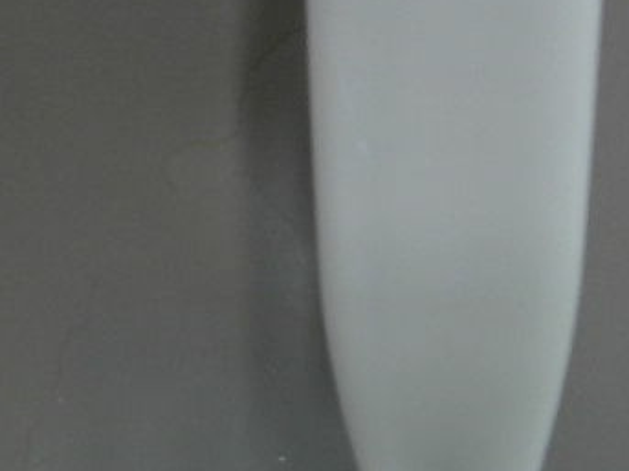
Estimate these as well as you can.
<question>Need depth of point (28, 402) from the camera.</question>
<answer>0.270 m</answer>
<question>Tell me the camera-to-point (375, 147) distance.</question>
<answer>0.201 m</answer>
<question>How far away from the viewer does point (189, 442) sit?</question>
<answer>0.276 m</answer>
